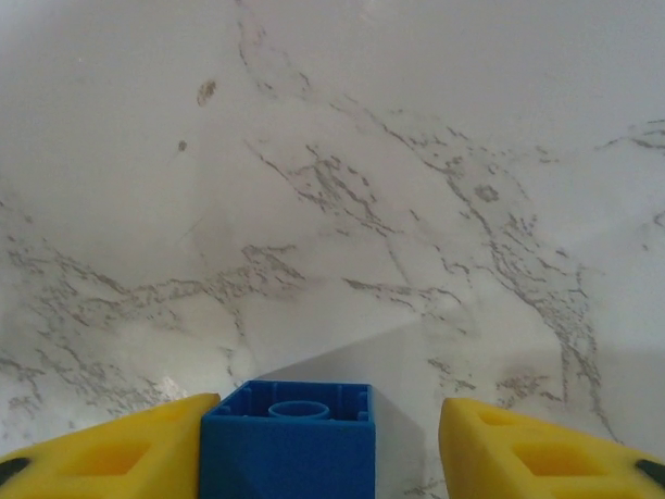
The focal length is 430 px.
Of the spot at x=517, y=124 and the blue brick at x=288, y=451, the one with the larger depth is the spot at x=517, y=124.
Looking at the spot at x=278, y=50 and the spot at x=75, y=457, what sits nearer the lens is the spot at x=75, y=457.
The actual distance between the spot at x=17, y=388 and the blue brick at x=288, y=451 is close to 8.5 cm.
Along the camera's viewing axis, the spot at x=17, y=388 is 11.2 cm out.
The spot at x=68, y=187 lies at roughly 11.6 cm from the camera.
The camera depth at the spot at x=467, y=196 is 10.7 cm.
The spot at x=334, y=386 appears at a camera distance of 10.1 cm.
